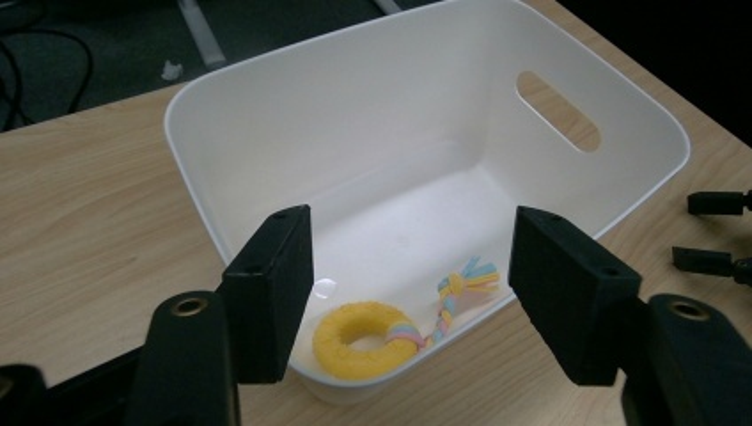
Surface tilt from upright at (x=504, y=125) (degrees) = 0
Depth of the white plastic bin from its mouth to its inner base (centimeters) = 14.4
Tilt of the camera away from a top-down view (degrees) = 32
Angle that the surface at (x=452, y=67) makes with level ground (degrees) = 83
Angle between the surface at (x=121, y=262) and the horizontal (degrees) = 0
